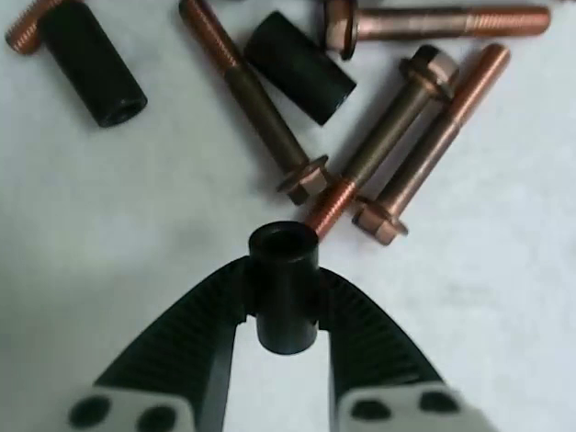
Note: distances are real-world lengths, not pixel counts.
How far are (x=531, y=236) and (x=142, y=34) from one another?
15.1 centimetres

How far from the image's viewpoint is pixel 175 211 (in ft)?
0.476

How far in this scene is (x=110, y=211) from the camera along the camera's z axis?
0.483 feet

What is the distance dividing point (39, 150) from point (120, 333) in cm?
7.0

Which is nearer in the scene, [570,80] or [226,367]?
[226,367]

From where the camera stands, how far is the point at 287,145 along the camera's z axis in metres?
0.136

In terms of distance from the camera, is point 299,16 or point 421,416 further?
point 299,16

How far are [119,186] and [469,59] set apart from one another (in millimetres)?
128

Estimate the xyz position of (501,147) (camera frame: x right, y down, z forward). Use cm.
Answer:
(7.5, -2.4, 14.4)

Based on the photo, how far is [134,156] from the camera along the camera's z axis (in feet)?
0.474

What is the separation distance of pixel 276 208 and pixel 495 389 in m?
0.106

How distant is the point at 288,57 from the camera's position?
0.129m

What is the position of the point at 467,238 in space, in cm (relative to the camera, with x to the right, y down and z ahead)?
(6.4, 0.8, 14.7)

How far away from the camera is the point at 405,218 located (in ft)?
0.481

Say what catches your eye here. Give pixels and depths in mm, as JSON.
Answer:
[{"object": "sleeve", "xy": [285, 312], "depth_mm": 119}, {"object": "loose bolts", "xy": [259, 100], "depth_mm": 136}]

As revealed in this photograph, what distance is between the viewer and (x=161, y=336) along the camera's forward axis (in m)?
0.098

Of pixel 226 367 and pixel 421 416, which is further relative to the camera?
pixel 226 367

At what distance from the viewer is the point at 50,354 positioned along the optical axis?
0.501 feet
